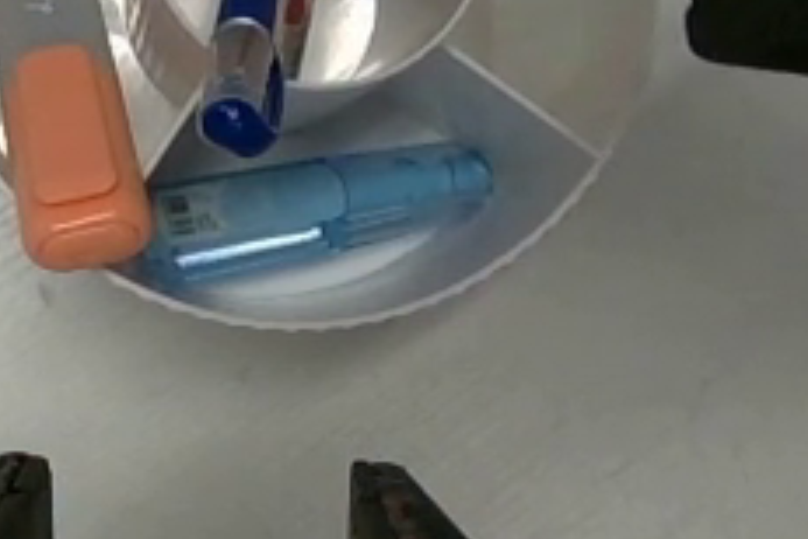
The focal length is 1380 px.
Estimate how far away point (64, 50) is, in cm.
26.3
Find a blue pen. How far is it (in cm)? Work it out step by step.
Position in the image: (295, 211)
Edge pixels: (308, 164), (323, 253)
Span in pixels = √((323 − 308)² + (253 − 164)²) = 90 px
Real span ≈ 2.0 cm
Distance from the camera = focal length × real span ÷ span in pixels = 1380 × 2.0 ÷ 90 = 30.7 cm
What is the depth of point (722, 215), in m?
0.375
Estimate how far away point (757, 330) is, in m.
0.379
